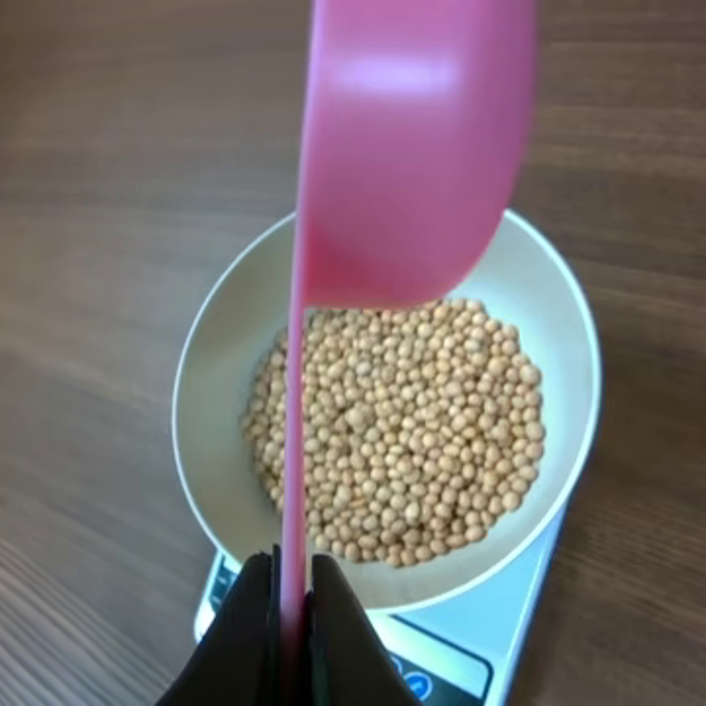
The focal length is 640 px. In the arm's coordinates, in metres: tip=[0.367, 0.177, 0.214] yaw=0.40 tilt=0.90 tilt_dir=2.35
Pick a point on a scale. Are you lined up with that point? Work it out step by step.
Scale: pixel (450, 640)
Going straight down, the gripper lands at: (460, 600)
Error right in the picture ≈ -0.020 m
Error up in the picture ≈ -0.014 m
Picture right, in the arm's axes = (cos(yaw), sin(yaw)) = (cos(0.40), sin(0.40)) = (0.921, 0.389)
Picture up, in the arm's axes = (-sin(yaw), cos(yaw)) = (-0.389, 0.921)
Move = error right × picture right + error up × picture up = -0.020 × (0.921, 0.389) + (-0.014) × (-0.389, 0.921) = (-0.013, -0.021) m
Goal = tip + move = (0.367, 0.177) + (-0.013, -0.021) = (0.354, 0.156) m
Distance to move = √((-0.013)² + (-0.021)²) = 0.025 m
Lined up (within 0.02 m)? 0.025 ≥ 0.02, so no
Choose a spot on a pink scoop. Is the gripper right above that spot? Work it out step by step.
Pink scoop: pixel (420, 61)
Going straight down, the gripper lands at: (460, 600)
Error right in the picture ≈ 0.029 m, ignoring height (the point only appears left of the landing spot because of the viewpoint)
Error up in the picture ≈ 0.076 m
Picture right, in the arm's axes = (cos(yaw), sin(yaw)) = (cos(0.40), sin(0.40)) = (0.921, 0.389)
Picture up, in the arm's axes = (-sin(yaw), cos(yaw)) = (-0.389, 0.921)
Move = error right × picture right + error up × picture up = 0.029 × (0.921, 0.389) + 0.076 × (-0.389, 0.921) = (-0.003, 0.081) m
Goal = tip + move = (0.367, 0.177) + (-0.003, 0.081) = (0.364, 0.258) m
Distance to move = √((-0.003)² + 0.081²) = 0.081 m
Lined up (within 0.02 m)? 0.081 ≥ 0.02, so no
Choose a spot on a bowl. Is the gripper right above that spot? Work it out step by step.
Bowl: pixel (524, 283)
Going straight down, the gripper lands at: (460, 600)
Error right in the picture ≈ 0.032 m
Error up in the picture ≈ 0.117 m
Picture right, in the arm's axes = (cos(yaw), sin(yaw)) = (cos(0.40), sin(0.40)) = (0.921, 0.389)
Picture up, in the arm's axes = (-sin(yaw), cos(yaw)) = (-0.389, 0.921)
Move = error right × picture right + error up × picture up = 0.032 × (0.921, 0.389) + 0.117 × (-0.389, 0.921) = (-0.016, 0.120) m
Goal = tip + move = (0.367, 0.177) + (-0.016, 0.120) = (0.351, 0.297) m
Distance to move = √((-0.016)² + 0.120²) = 0.121 m
Lined up (within 0.02 m)? 0.121 ≥ 0.02, so no
